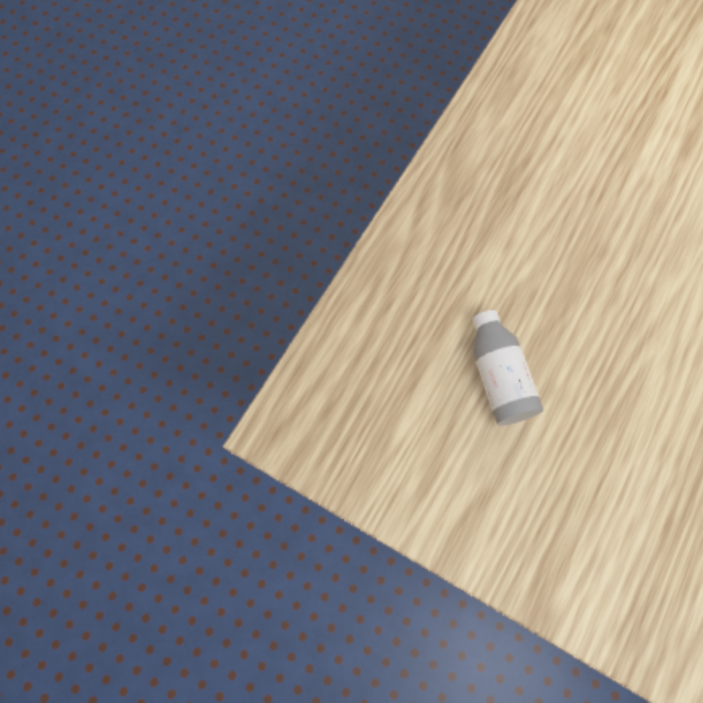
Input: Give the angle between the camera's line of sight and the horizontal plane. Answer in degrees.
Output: 71
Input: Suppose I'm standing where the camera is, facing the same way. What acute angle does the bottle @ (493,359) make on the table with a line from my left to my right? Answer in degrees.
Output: 76
